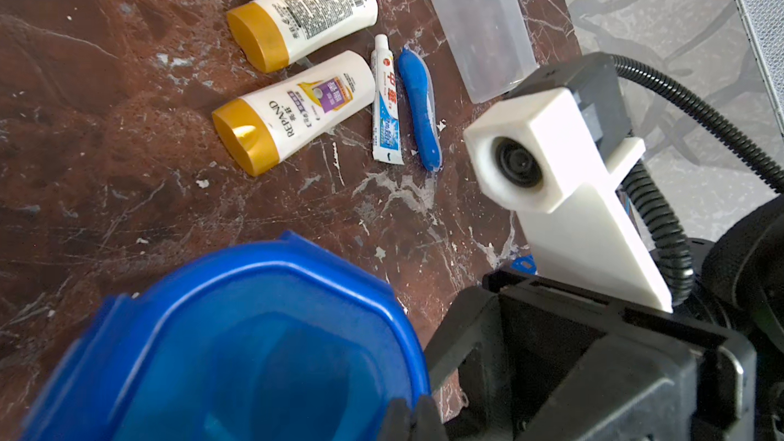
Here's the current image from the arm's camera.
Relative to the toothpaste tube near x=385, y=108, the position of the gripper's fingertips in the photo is lower.
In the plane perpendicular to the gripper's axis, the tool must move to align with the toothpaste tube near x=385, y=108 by 20 mm left and 18 mm up.
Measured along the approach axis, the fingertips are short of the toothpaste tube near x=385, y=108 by 244 mm.
